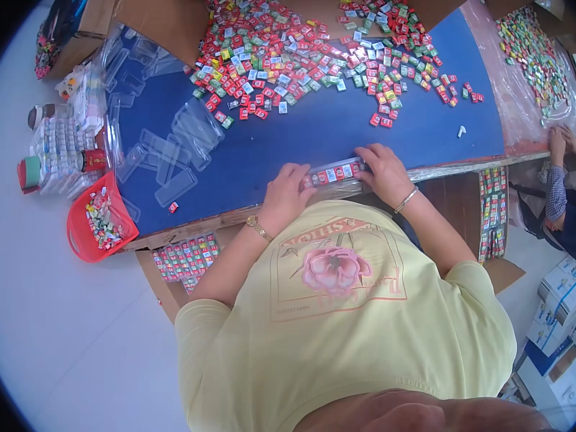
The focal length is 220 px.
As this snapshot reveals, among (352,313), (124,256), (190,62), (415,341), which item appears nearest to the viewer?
(415,341)

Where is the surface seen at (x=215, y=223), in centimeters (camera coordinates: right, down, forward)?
(-16.7, 1.6, 49.2)

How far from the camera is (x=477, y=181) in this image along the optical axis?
391mm

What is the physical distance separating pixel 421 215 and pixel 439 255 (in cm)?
8.0

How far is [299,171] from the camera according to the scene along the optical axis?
0.425 metres

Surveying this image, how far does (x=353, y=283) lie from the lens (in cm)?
21.7

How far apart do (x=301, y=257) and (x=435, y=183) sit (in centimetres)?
59.8

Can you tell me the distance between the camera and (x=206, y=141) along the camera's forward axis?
46.4 centimetres

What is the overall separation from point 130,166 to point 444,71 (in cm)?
84.9

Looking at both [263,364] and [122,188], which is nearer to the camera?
[263,364]

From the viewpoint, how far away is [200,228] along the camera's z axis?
19.80 inches

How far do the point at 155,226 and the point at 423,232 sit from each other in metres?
0.645

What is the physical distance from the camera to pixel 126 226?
1.812ft

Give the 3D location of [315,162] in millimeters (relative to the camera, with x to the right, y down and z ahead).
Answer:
(57, -112, 449)

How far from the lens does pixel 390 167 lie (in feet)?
1.167

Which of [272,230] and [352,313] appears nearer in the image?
[352,313]

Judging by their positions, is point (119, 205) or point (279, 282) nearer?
point (279, 282)

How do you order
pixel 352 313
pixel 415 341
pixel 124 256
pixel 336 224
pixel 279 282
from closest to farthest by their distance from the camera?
pixel 415 341, pixel 352 313, pixel 279 282, pixel 336 224, pixel 124 256

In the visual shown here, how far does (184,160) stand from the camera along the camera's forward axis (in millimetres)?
483

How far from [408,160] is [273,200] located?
0.305m

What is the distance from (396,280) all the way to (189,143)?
49.4 centimetres

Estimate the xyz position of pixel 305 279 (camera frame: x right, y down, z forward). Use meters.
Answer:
(0.018, 0.069, 0.238)

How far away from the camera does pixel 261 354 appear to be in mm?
179
